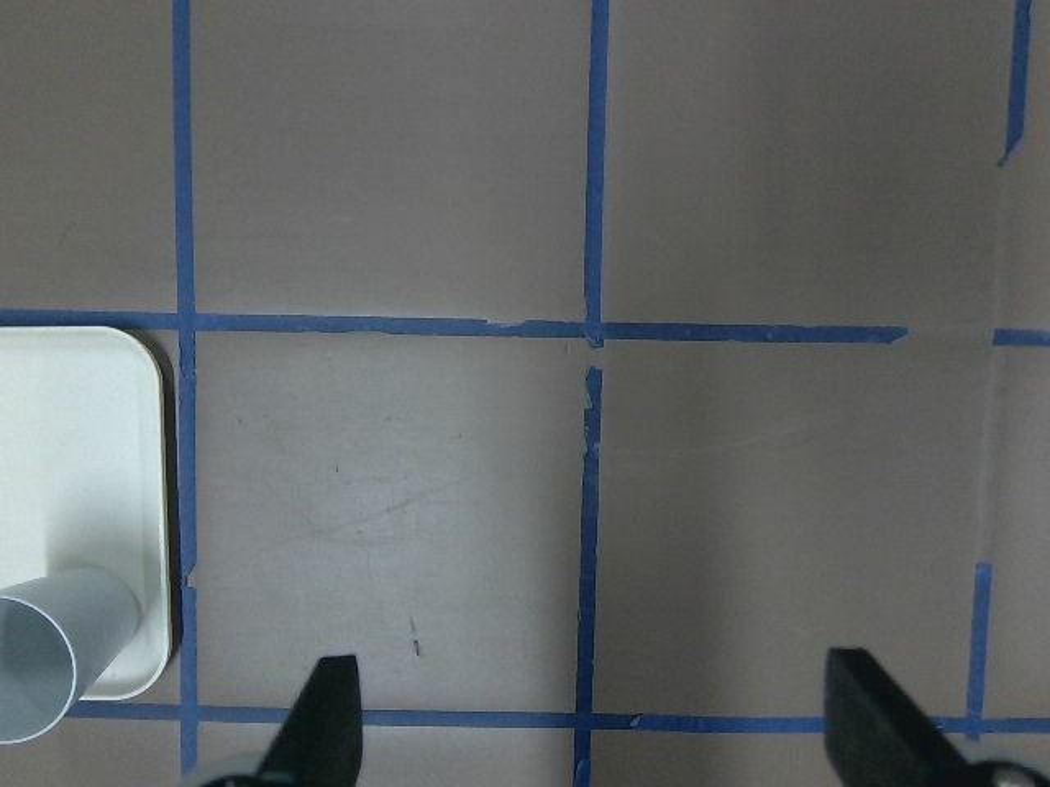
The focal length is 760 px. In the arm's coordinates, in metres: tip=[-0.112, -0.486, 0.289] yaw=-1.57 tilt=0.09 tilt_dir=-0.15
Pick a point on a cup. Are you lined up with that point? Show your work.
Cup: pixel (68, 622)
Going straight down, the gripper lands at: (548, 478)
Gap right in the picture ≈ -0.248 m
Gap up in the picture ≈ -0.059 m
Picture right, in the arm's axes = (cos(yaw), sin(yaw)) = (cos(-1.57), sin(-1.57)) = (0.001, -1.000)
Picture up, in the arm's axes = (-sin(yaw), cos(yaw)) = (1.000, 0.001)
Move = gap right * picture right + gap up * picture up = -0.248 * (0.001, -1.000) + (-0.059) * (1.000, 0.001) = (-0.059, 0.248) m
Goal = tip + move = (-0.112, -0.486) + (-0.059, 0.248) = (-0.171, -0.238) m
Length of the move = sqrt((-0.059)^2 + 0.248^2) = 0.255 m
Lined up (within 0.02 m)? 0.255 >= 0.02, so no
